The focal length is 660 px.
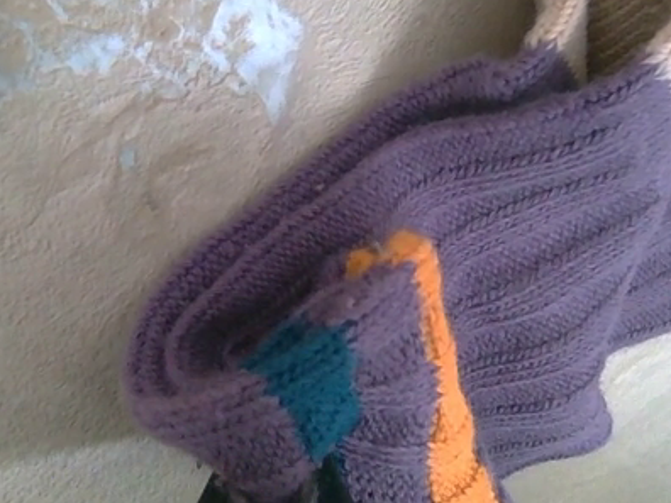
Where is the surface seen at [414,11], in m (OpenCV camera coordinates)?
(0.011, -0.034, 0.095)

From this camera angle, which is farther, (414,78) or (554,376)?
(554,376)

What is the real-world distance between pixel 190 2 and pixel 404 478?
6.7 centimetres

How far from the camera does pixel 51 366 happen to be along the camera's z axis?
0.280ft

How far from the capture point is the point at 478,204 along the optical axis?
10.0 centimetres

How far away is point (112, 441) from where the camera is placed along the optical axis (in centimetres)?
9.6

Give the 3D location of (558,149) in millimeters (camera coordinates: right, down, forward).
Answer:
(32, -15, 98)

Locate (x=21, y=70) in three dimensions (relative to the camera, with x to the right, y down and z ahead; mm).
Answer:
(-35, -20, 69)

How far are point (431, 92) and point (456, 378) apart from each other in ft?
0.134

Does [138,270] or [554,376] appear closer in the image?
[138,270]

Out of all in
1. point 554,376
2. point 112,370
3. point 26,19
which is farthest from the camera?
point 554,376

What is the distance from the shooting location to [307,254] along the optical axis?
91mm

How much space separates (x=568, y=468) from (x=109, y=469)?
126 mm

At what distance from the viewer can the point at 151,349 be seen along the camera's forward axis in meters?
0.085

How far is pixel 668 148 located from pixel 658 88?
0.011 meters

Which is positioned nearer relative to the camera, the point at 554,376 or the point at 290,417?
the point at 290,417

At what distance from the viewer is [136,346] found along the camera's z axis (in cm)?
8.5

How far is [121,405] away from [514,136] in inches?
2.70

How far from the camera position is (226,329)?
89mm

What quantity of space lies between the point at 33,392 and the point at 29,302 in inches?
0.54

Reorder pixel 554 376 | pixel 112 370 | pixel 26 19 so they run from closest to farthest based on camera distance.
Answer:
pixel 26 19, pixel 112 370, pixel 554 376

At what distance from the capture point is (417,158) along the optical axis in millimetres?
95

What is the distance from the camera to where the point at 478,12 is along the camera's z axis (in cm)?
10.2
